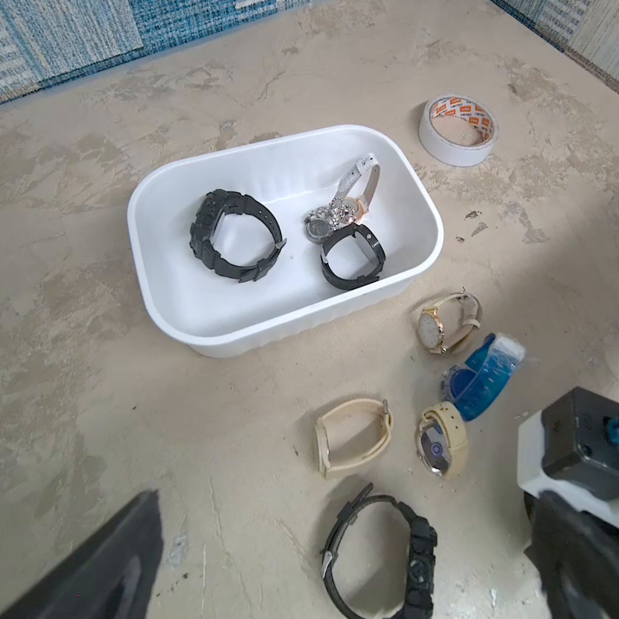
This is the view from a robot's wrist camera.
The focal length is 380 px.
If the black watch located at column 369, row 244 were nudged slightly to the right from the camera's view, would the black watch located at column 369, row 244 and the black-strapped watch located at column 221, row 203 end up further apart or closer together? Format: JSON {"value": "further apart"}
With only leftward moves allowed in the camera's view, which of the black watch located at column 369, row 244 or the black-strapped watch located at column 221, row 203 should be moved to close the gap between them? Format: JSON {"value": "the black watch"}
